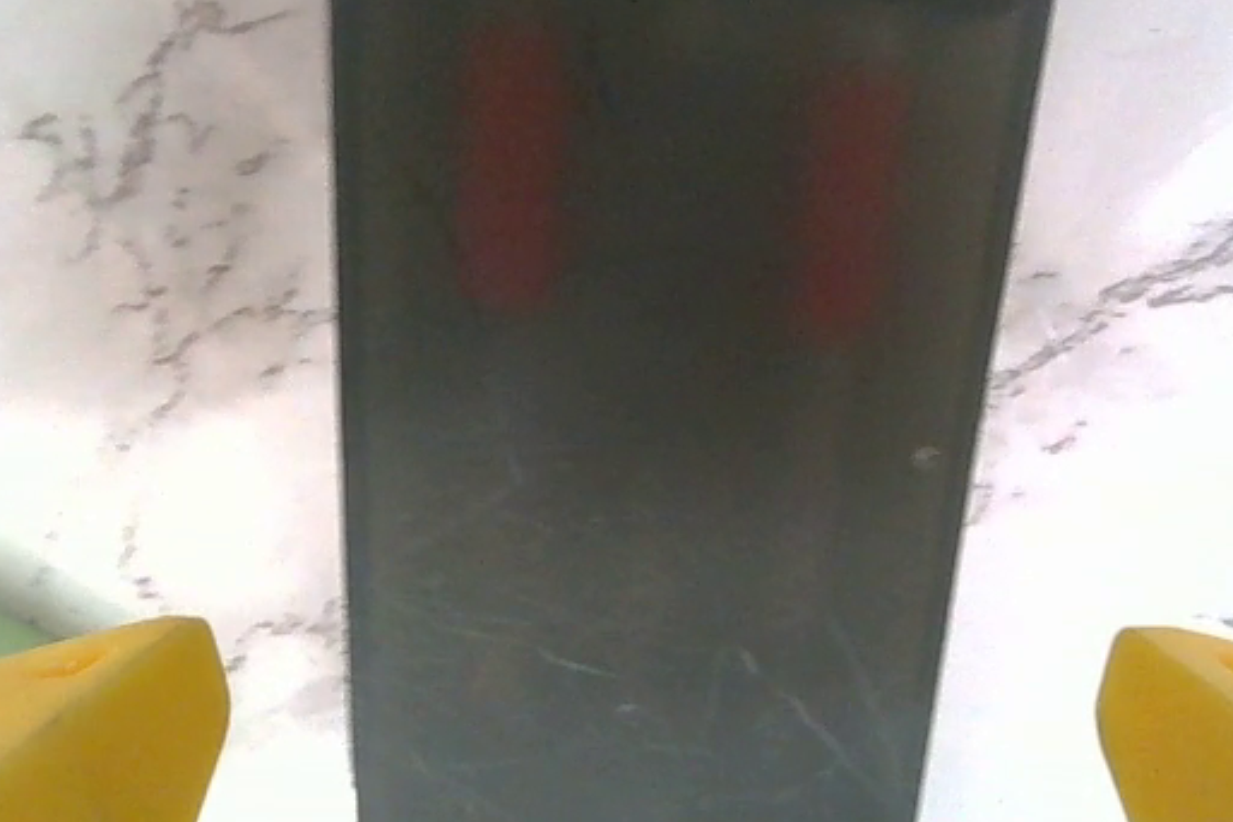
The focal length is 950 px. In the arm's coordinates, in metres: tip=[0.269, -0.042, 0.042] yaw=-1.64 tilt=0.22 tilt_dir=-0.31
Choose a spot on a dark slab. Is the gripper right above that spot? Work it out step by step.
Dark slab: at (683, 203)
Spot straight below the gripper: (650, 516)
Offset right in the image ≈ 0.004 m
Offset up in the image ≈ 0.041 m
Image right, in the arm's axes = (cos(yaw), sin(yaw)) = (cos(-1.64), sin(-1.64)) = (-0.069, -0.998)
Image up, in the arm's axes = (-sin(yaw), cos(yaw)) = (0.998, -0.069)
Move = offset right × image right + offset up × image up = 0.004 × (-0.069, -0.998) + 0.041 × (0.998, -0.069) = (0.041, -0.007) m
Goal = tip + move = (0.269, -0.042) + (0.041, -0.007) = (0.310, -0.049) m
Length of the move = √(0.041² + (-0.007)²) = 0.042 m
Lined up (within 0.02 m)? 0.042 ≥ 0.02, so no
